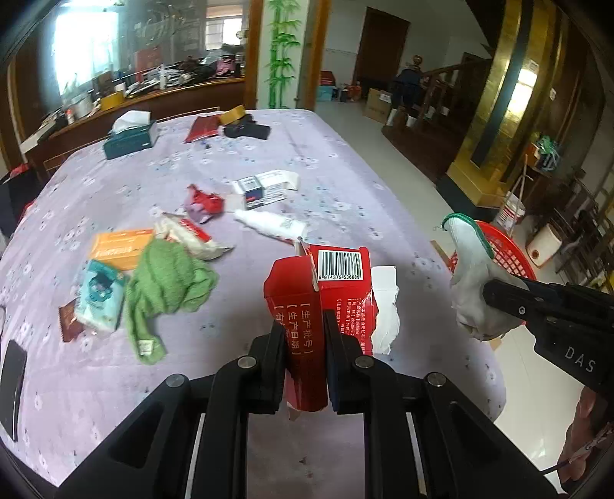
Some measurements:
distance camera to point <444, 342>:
22 cm
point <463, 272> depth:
14 cm
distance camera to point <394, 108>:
263 cm
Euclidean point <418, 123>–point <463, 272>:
315 cm
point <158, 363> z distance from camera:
18 cm
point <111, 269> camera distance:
21 cm
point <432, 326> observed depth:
23 cm
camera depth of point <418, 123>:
243 cm
